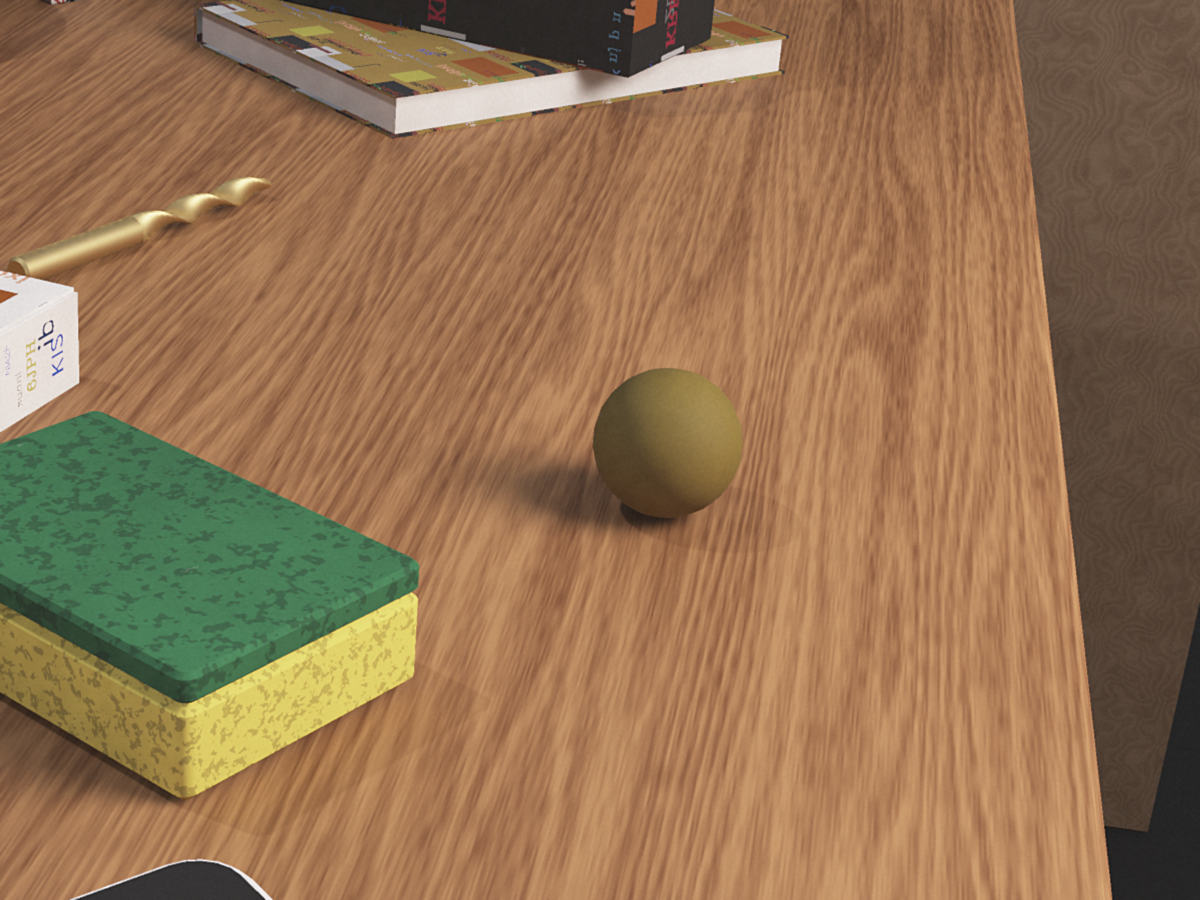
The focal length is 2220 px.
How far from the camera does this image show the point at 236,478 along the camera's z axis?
424 mm

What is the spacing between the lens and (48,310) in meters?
0.499

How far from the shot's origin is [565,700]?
0.410 m

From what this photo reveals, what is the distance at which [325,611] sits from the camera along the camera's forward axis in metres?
0.382

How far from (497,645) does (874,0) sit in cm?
56.4

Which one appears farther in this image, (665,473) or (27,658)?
(665,473)

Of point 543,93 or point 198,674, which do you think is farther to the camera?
point 543,93

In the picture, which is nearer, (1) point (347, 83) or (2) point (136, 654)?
(2) point (136, 654)

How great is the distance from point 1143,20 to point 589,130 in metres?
1.061

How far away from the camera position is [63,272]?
1.900 feet

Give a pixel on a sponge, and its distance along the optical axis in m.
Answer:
(185, 604), 0.379 m

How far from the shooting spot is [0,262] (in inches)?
22.91

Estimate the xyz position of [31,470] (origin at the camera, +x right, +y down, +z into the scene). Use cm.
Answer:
(-10.8, 0.4, 42.0)

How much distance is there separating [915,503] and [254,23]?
36.1 cm

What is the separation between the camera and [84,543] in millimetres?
396

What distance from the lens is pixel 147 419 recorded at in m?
0.503

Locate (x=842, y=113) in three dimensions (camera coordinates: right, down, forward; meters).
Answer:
(0.084, -0.117, 0.771)

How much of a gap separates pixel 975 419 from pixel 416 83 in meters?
0.252
